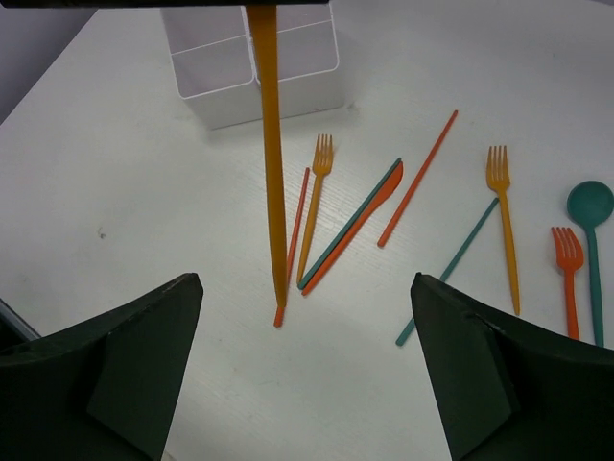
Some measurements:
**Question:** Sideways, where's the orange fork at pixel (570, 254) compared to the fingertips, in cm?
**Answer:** right 26 centimeters

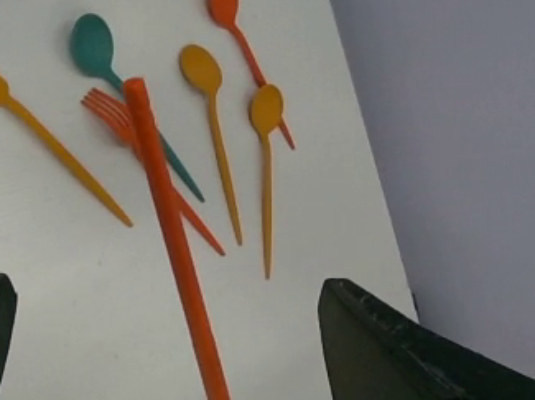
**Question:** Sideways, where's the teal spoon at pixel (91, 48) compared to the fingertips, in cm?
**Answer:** left 7 centimeters

